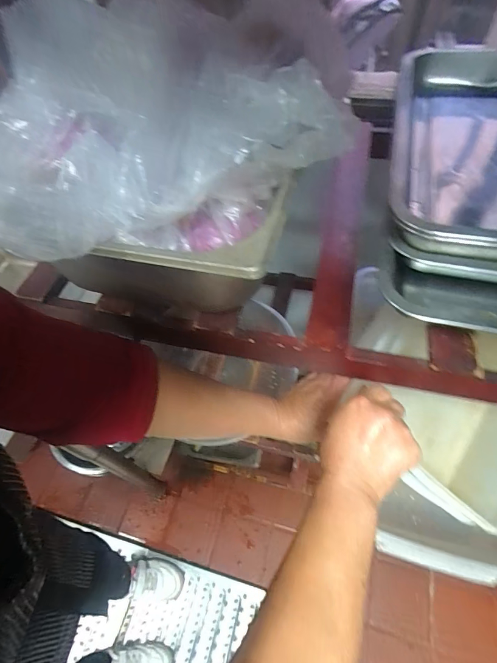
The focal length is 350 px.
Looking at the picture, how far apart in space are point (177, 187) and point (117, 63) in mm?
143

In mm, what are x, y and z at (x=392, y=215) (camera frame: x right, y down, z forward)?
(120, -97, 288)

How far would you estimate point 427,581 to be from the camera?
924mm

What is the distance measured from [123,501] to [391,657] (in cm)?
80.0

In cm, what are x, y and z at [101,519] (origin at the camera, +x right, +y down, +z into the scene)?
(-44.1, 55.8, 107.9)

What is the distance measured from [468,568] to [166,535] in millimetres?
885

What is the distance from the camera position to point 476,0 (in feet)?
3.965

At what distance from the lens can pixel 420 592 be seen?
923 millimetres

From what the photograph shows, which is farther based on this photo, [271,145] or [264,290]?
[264,290]

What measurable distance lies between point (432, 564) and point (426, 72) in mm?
610

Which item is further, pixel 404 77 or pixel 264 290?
pixel 264 290

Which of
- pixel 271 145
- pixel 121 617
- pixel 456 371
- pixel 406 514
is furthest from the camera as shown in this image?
pixel 121 617

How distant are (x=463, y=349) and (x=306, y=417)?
0.194 meters

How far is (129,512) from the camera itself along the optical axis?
1.087m

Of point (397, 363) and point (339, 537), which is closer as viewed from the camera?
point (339, 537)

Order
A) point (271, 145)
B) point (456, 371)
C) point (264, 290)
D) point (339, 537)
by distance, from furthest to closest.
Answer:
1. point (264, 290)
2. point (456, 371)
3. point (339, 537)
4. point (271, 145)

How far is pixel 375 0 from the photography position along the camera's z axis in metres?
0.897

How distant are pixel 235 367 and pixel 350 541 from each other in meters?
0.475

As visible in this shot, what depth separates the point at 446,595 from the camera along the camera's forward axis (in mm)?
911

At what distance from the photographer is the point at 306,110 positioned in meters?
0.220

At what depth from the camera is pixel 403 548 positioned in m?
0.419

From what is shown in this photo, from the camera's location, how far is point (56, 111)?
0.756 ft

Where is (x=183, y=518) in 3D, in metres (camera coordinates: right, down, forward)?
(-0.196, 0.557, 1.080)
